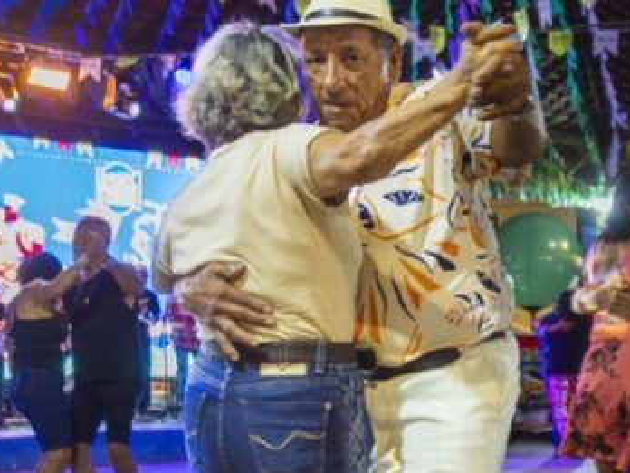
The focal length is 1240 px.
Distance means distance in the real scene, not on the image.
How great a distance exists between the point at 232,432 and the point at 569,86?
15868 millimetres

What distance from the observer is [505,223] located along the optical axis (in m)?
15.5

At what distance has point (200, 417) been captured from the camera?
225 centimetres

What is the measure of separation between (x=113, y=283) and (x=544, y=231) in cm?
963

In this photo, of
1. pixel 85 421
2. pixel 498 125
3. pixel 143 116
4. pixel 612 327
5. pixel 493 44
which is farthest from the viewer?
pixel 143 116

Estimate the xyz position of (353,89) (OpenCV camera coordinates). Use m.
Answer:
(0.08, -0.31, 2.62)

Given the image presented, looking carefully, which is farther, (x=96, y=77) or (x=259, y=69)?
(x=96, y=77)

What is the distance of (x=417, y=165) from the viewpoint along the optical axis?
8.55ft

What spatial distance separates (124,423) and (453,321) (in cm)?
428

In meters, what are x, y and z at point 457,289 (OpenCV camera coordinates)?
(0.29, 0.11, 2.53)

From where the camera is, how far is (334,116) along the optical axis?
2.63m

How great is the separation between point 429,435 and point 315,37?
0.86 m

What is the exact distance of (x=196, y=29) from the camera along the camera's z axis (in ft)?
54.9

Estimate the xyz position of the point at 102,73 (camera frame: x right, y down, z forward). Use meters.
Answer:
(-2.53, -1.95, 14.98)

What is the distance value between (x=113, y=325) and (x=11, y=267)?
970 cm

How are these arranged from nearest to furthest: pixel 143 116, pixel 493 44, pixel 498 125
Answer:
pixel 493 44 < pixel 498 125 < pixel 143 116

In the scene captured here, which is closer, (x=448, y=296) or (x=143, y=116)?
(x=448, y=296)

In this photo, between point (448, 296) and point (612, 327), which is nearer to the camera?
point (448, 296)

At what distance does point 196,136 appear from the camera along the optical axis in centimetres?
246

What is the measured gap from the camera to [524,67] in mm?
2128

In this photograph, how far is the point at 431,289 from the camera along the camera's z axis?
2523 millimetres

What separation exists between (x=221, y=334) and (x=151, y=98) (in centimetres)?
1525

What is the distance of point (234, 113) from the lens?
2349 millimetres
